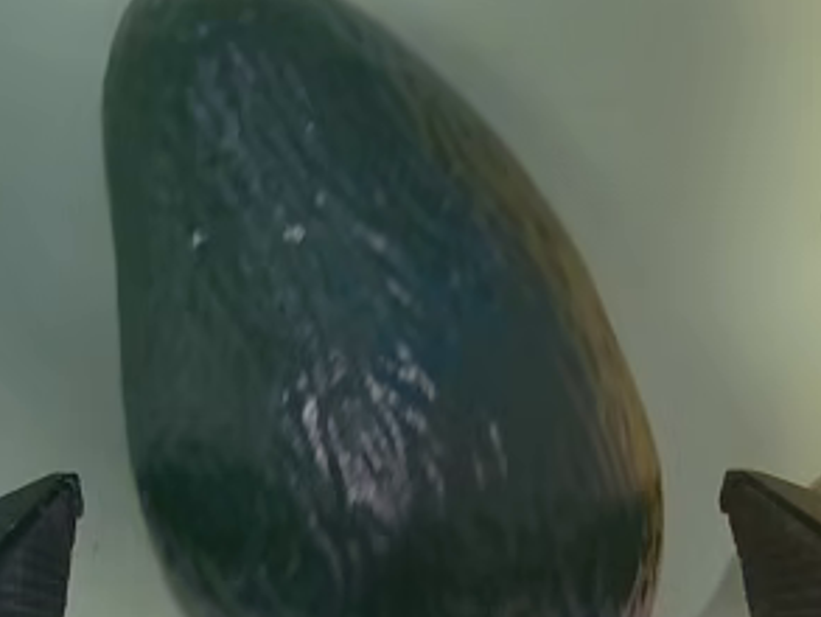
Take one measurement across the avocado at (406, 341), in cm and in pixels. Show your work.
True size ≈ 5.4 cm
Edges: (131, 452), (586, 270)
Size in pixels = √((586 − 131)² + (452 − 270)²) = 490 px
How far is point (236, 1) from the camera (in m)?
0.116
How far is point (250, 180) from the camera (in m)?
0.112
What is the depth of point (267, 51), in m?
0.113
